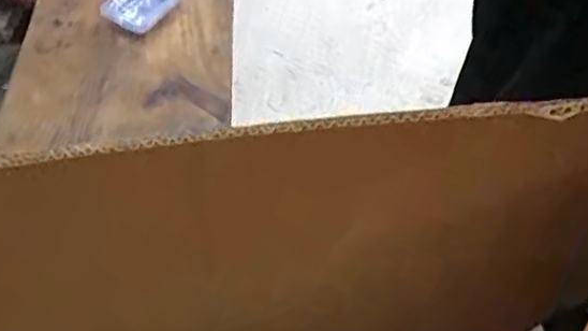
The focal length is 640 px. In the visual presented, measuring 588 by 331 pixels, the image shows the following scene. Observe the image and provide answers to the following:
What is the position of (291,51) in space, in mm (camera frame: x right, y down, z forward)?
(-7, -259, 1446)

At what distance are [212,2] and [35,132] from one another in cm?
28.4

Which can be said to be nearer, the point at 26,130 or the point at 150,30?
the point at 26,130

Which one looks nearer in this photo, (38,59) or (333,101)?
(38,59)

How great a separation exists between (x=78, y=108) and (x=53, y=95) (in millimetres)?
41

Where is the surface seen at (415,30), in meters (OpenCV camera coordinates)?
(0.286, -0.321, 1.555)

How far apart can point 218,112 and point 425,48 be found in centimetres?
93.5

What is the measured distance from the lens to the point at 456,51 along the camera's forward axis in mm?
1505

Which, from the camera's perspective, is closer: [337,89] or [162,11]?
[162,11]

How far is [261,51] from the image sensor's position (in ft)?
4.65

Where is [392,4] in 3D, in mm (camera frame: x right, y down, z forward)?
(241, -399, 1614)

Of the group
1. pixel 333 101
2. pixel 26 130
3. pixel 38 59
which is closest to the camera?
pixel 26 130

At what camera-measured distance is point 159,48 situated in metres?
0.74

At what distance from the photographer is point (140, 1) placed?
771 millimetres

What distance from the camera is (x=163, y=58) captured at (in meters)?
0.73

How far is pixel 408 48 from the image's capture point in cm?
151.2

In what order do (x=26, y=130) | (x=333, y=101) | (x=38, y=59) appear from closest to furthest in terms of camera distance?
(x=26, y=130), (x=38, y=59), (x=333, y=101)

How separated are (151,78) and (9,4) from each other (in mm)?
582

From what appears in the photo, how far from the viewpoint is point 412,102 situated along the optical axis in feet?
4.62

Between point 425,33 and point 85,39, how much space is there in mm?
983

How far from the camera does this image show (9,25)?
3.814ft

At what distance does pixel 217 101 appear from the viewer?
0.69 metres

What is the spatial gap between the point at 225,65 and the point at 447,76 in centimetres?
84.2
